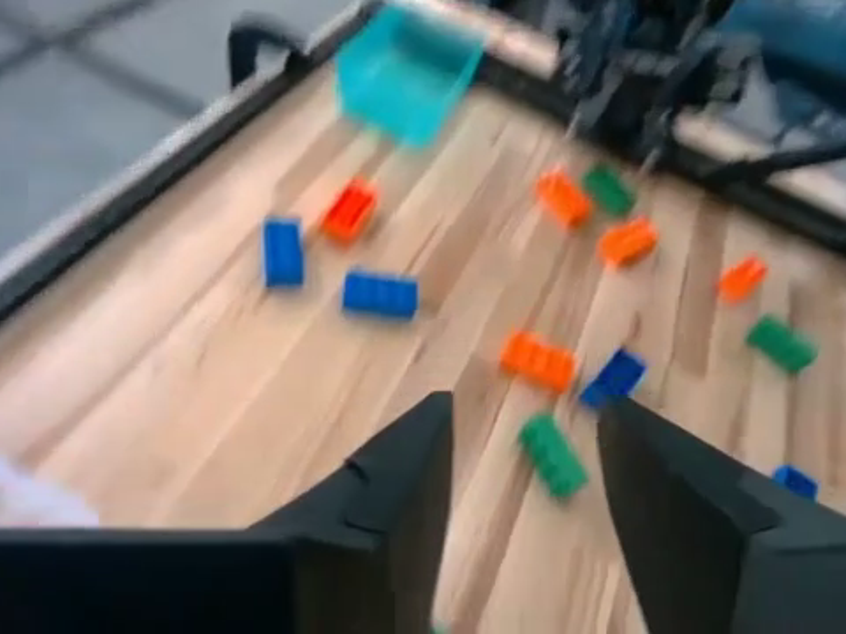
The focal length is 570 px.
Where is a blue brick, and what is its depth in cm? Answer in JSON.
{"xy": [383, 296], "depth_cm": 49.4}
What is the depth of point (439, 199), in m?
0.605
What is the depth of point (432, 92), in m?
0.702
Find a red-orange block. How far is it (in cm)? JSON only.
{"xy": [533, 360], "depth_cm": 49.8}
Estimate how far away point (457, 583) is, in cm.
39.4
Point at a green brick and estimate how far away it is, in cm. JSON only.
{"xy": [543, 441], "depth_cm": 45.2}
